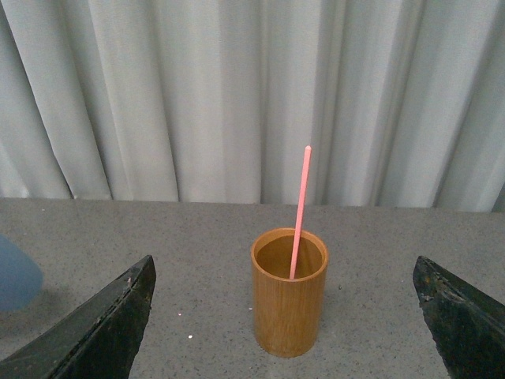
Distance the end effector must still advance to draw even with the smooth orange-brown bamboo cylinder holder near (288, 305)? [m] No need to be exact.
0.14 m.

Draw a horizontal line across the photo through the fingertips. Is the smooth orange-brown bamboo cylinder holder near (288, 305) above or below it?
Below.

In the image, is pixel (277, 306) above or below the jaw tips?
Below.

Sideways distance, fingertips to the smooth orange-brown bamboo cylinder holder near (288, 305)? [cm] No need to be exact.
Right: 3 cm.

